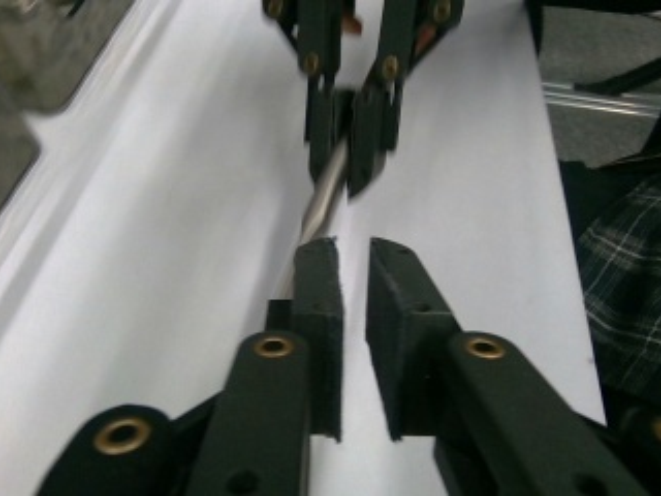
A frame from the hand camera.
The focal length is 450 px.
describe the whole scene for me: Two black grippers face each other over a white tabletop, the near one with its jaws open and the far one at a thin, shiny metallic object. Grey floor shows past the table edges. Some dark plaid fabric is visible on the right.
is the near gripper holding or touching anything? Doesn't look like it's holding anything
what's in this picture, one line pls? A wrist view of an open black gripper over a white table, facing a second black gripper that has a slim silvery object at its tips.
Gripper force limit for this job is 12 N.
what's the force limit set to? The gripper force limit is 12 N.
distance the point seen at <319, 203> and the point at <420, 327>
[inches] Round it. roughly 4 in
